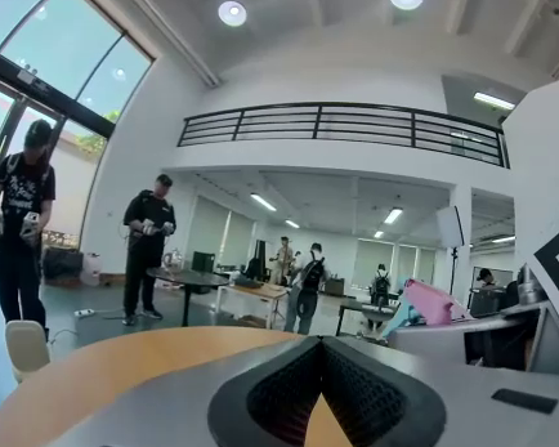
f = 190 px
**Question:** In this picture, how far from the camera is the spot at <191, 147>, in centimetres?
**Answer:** 304.4

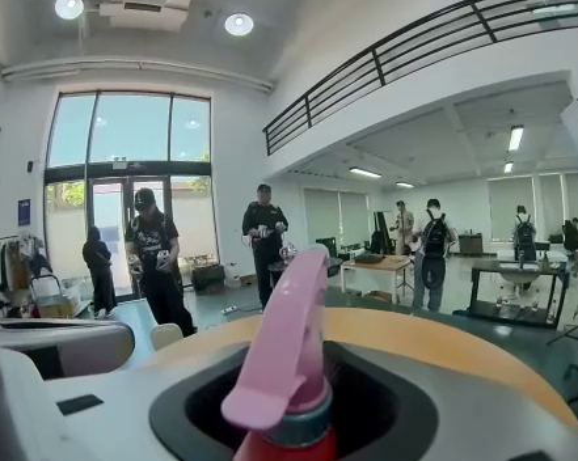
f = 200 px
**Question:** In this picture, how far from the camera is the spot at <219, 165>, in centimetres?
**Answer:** 340.0

